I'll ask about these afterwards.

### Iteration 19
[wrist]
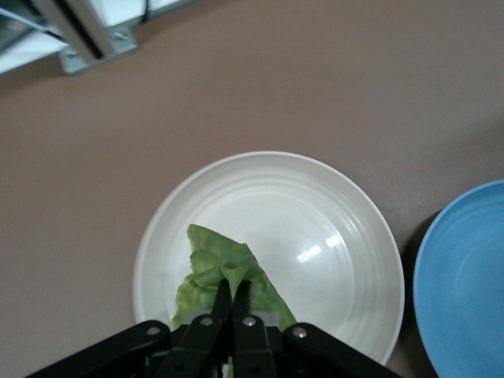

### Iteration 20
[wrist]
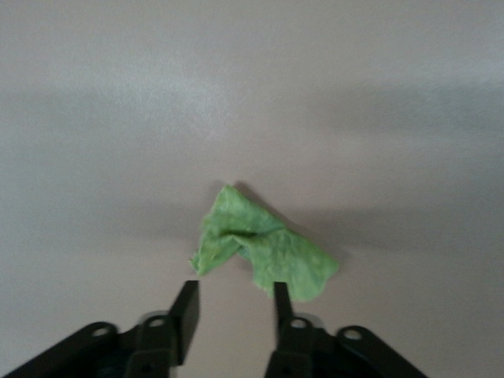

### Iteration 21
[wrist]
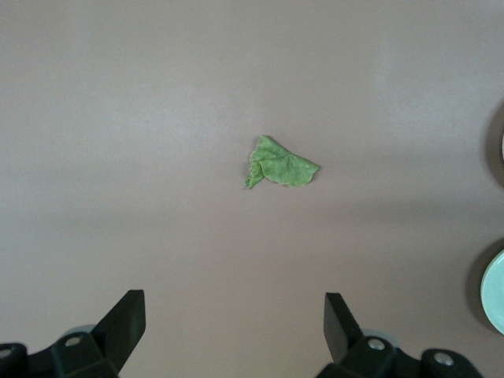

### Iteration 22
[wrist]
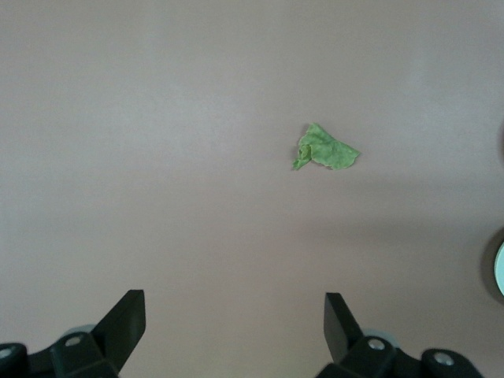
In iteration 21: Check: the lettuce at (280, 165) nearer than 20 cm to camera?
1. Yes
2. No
2
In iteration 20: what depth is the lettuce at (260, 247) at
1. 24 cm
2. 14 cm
1
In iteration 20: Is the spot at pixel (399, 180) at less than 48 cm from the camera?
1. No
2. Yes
2
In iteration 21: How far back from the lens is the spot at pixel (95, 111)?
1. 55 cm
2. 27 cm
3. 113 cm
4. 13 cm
1
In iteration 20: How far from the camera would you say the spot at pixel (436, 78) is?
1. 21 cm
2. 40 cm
1
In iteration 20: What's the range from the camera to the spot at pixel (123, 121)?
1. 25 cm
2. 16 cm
1
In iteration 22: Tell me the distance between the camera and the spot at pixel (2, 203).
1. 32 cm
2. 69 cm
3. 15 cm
2
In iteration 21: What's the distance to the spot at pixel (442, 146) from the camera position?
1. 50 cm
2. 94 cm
1
